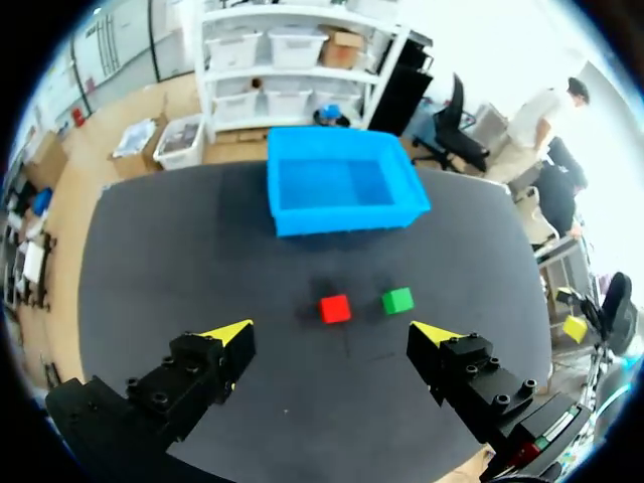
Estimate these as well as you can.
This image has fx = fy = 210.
Determine whether the red cube @ 334,307 is narrower than 0.08 m.
a) Yes
b) No
Answer: a) Yes
